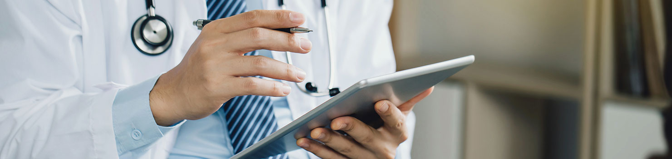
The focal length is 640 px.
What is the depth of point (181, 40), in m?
0.871
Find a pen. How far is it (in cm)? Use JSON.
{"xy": [288, 30], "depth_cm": 66.3}
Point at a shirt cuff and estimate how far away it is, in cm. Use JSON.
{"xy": [135, 118], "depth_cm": 73.2}
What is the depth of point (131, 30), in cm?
82.8
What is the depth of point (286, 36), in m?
0.658
